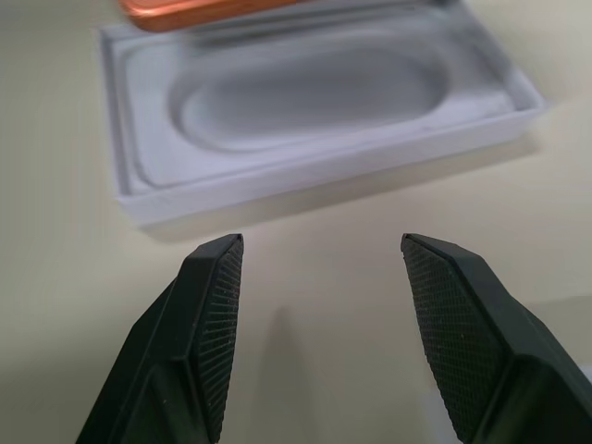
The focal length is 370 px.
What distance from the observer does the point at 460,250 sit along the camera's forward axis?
0.080 metres

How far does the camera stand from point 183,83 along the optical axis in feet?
0.590

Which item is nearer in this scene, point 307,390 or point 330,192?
point 307,390

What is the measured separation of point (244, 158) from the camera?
0.161 m

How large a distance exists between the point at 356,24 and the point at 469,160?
103mm

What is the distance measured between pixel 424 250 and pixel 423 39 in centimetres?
16.3

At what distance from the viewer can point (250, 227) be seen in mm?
147

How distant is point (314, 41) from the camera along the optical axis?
0.651ft

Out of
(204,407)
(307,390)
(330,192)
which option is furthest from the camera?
(330,192)

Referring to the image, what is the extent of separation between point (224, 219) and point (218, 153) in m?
0.033

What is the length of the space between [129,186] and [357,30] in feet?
0.491

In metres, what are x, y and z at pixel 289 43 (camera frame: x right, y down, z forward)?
(-0.001, -0.096, 0.196)

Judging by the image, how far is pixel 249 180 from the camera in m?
0.156

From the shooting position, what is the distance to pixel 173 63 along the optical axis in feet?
0.610

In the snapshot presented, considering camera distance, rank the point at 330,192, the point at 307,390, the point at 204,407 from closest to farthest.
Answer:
the point at 204,407 < the point at 307,390 < the point at 330,192

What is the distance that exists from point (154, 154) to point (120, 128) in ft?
0.074

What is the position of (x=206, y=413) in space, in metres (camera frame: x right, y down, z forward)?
(-0.015, 0.034, 0.065)

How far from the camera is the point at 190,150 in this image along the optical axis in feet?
0.530

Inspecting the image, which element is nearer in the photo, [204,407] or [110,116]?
[204,407]

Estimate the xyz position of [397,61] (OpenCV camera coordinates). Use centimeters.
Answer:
(5.7, -8.6, 19.4)

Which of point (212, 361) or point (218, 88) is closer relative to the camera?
point (212, 361)

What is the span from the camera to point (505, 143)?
172 mm
